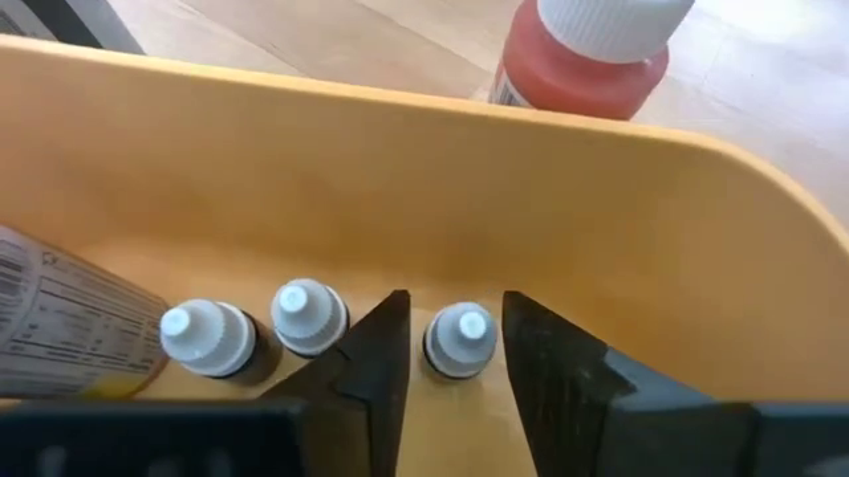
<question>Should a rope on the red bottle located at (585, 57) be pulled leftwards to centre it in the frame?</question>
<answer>yes</answer>
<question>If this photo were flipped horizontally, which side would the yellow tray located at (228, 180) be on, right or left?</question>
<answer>right</answer>
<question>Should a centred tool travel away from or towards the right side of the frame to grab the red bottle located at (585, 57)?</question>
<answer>towards</answer>
